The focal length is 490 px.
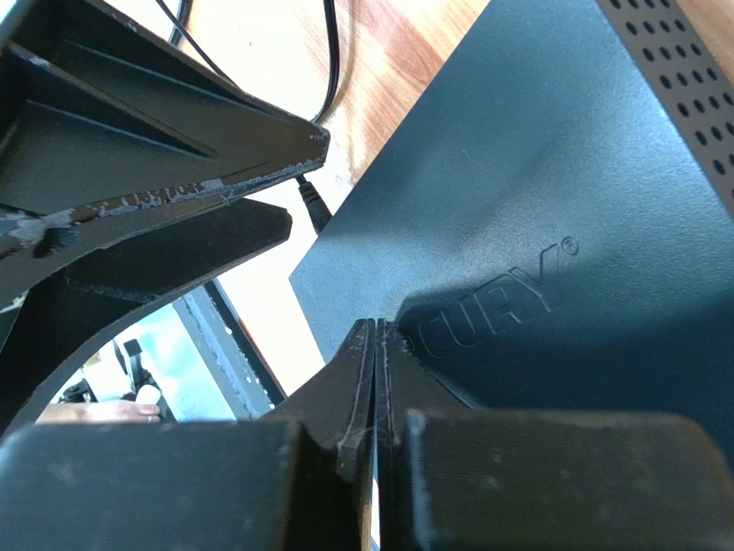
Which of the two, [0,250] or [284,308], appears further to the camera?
[284,308]

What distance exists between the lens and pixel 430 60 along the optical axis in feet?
0.443

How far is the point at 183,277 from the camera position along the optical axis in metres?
0.174

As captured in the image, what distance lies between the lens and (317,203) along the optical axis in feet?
0.618

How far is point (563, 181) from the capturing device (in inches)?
3.18

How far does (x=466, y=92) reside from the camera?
94mm

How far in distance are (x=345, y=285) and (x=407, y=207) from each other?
0.044m

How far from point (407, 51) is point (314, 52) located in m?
0.048

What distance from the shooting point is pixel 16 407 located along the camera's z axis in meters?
0.148

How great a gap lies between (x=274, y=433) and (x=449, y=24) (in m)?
0.122

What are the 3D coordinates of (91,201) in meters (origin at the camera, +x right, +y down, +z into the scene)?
(-0.064, -0.017, 0.116)

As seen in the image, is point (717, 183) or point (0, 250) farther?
point (0, 250)

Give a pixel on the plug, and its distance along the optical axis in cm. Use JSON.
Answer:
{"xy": [311, 204], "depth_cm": 18.9}

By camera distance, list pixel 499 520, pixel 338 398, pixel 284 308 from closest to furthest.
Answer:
1. pixel 499 520
2. pixel 338 398
3. pixel 284 308

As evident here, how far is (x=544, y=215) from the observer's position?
0.280 feet

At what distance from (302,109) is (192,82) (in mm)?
64

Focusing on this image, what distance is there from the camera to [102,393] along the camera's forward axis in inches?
40.39

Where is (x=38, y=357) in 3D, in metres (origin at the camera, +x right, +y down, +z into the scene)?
(-0.101, 0.025, 0.153)
